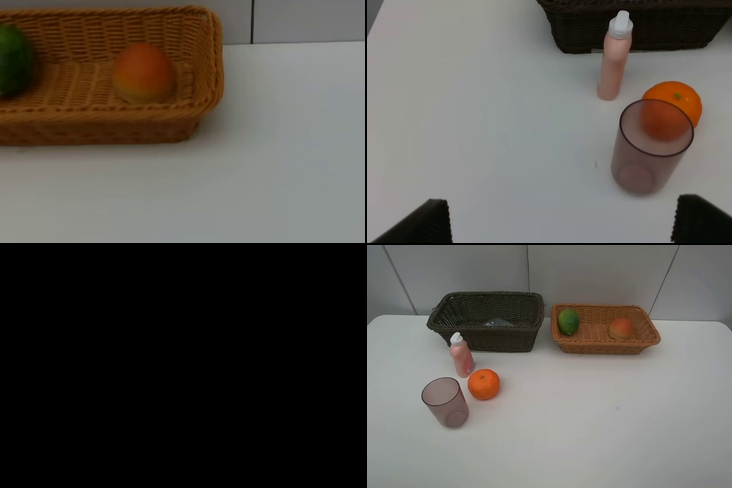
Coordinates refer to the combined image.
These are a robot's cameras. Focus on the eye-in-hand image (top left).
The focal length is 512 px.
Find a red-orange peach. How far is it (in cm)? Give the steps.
Location: (143, 72)
Edges: (114, 72), (175, 72)
Apparent size = 175 - 114 = 61 px
Real size: about 6.6 cm
Distance from the camera = focal length * real size / apparent size = 512 * 6.6 / 61 = 55.4 cm
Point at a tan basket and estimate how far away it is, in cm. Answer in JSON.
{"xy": [74, 125], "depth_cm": 50.4}
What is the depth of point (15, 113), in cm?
48.2
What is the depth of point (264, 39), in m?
0.671
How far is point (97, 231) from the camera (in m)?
0.467
